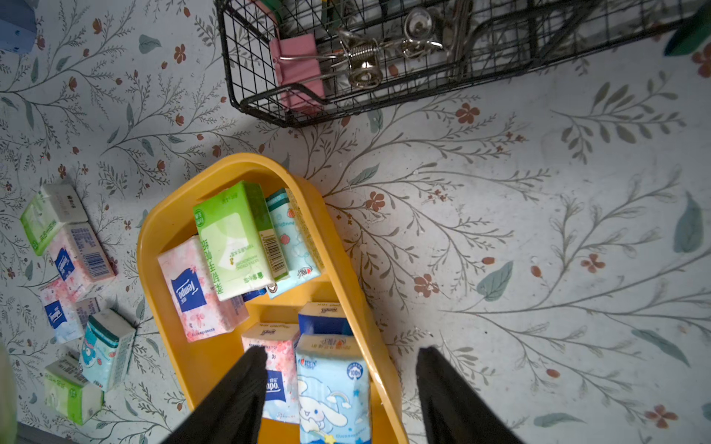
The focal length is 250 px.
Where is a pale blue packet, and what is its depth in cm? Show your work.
Position in the image: (331, 369)
Opposite edges: (298, 390), (369, 387)
Apparent size = √((369 − 298)² + (390 − 387)²) = 71 px
Real size ≈ 5.0 cm
Distance = focal length × real size ÷ apparent size = 250 × 5.0 ÷ 71 = 17.6 cm
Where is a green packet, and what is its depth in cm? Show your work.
Position in the image: (235, 230)
Opposite edges: (223, 191), (255, 290)
Apparent size = √((255 − 223)² + (290 − 191)²) = 104 px
Real size ≈ 7.3 cm
Distance = focal length × real size ÷ apparent size = 250 × 7.3 ÷ 104 = 17.5 cm
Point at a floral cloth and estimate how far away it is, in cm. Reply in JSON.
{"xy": [519, 199], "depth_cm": 18.3}
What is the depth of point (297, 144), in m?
0.23
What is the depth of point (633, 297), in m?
0.17
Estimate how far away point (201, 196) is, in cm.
20.1
